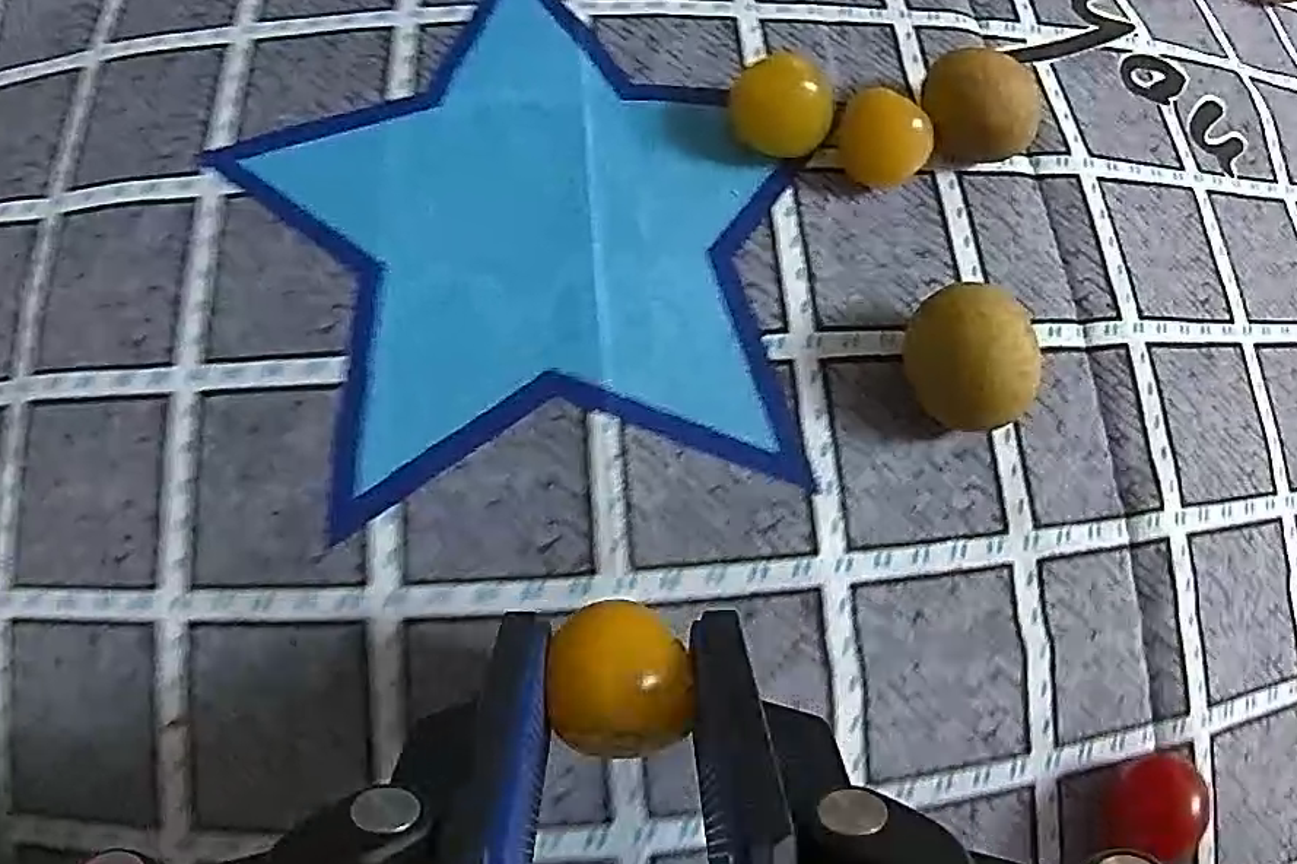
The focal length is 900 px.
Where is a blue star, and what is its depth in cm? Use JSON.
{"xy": [527, 244], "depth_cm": 17.2}
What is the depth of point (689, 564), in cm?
15.5
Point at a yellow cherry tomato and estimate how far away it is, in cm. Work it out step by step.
Position in the image: (617, 677)
Edges: (619, 600), (619, 759)
Size in pixels = 759 - 600 = 159 px
Actual size: about 2.1 cm
Depth = focal length * actual size / size in pixels = 900 * 2.1 / 159 = 11.9 cm
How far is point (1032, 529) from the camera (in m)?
0.16
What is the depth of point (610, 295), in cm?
17.0
